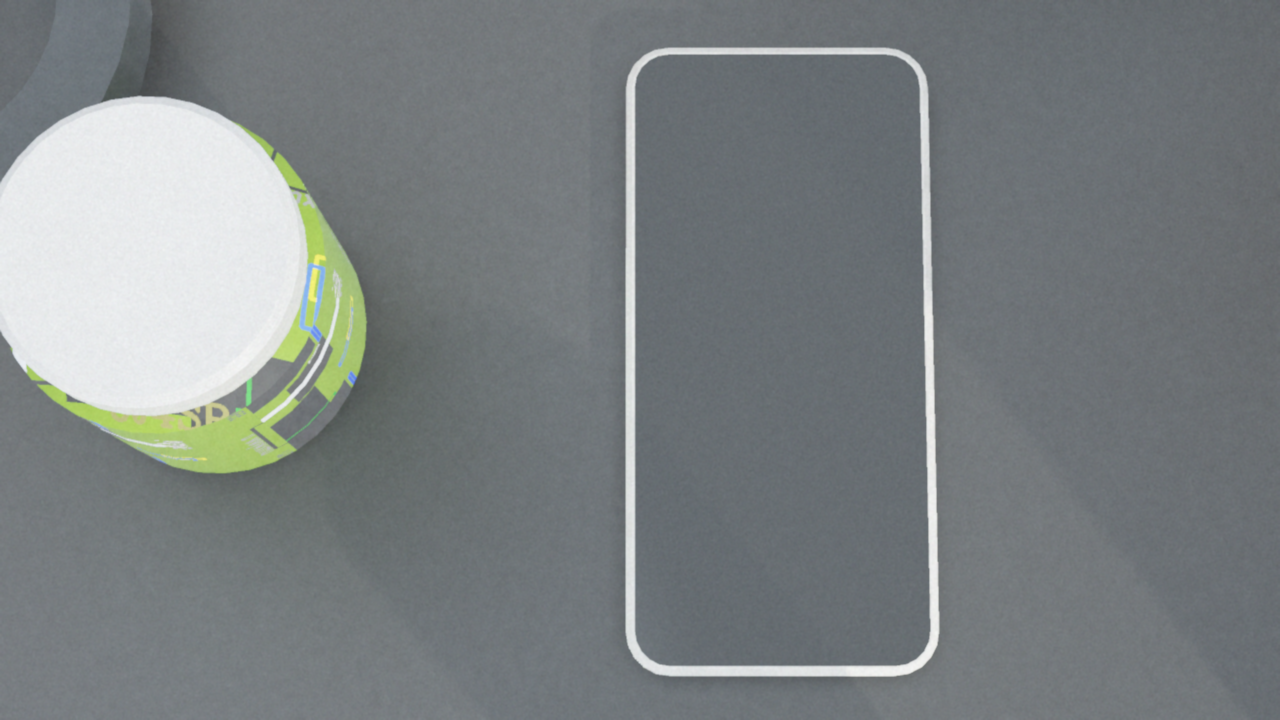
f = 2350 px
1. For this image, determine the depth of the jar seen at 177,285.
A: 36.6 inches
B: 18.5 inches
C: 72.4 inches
B
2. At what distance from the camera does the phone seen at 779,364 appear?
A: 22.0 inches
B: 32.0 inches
A
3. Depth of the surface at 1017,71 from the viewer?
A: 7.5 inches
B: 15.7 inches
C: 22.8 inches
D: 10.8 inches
C
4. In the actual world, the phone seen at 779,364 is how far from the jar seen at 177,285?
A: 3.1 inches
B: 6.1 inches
B
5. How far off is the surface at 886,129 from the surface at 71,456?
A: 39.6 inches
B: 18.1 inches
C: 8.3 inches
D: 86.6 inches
C
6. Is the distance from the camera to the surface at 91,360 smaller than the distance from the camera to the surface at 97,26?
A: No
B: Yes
B
